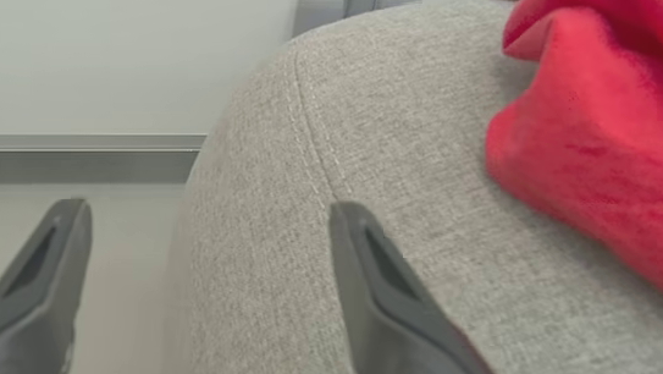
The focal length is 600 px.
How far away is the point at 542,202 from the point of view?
14.5 centimetres

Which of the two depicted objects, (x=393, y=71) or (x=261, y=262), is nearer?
(x=261, y=262)

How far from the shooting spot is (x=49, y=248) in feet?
0.286

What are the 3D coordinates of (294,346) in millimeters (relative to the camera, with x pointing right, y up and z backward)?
(-9, -40, -151)

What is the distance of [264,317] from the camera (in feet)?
0.538

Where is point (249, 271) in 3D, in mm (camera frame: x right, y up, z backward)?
(-24, -26, -179)

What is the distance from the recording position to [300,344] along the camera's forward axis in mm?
150

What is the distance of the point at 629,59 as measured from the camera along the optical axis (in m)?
0.144

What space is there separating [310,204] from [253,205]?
27 millimetres

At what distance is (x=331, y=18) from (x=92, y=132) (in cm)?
24.7

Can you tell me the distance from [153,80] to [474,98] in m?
0.406

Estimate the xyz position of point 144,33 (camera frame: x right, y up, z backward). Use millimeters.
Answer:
(-160, 135, -501)

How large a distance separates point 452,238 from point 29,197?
55.7cm

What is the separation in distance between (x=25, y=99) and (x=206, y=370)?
0.430 metres

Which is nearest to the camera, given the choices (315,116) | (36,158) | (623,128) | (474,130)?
(623,128)

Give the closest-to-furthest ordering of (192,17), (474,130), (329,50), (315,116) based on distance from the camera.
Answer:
(474,130), (315,116), (329,50), (192,17)

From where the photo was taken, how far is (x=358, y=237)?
0.099 meters

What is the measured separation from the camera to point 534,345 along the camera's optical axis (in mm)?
126

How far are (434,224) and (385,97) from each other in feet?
0.190

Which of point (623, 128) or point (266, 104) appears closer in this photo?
point (623, 128)

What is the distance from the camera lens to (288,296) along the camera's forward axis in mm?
162

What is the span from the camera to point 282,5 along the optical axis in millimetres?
521
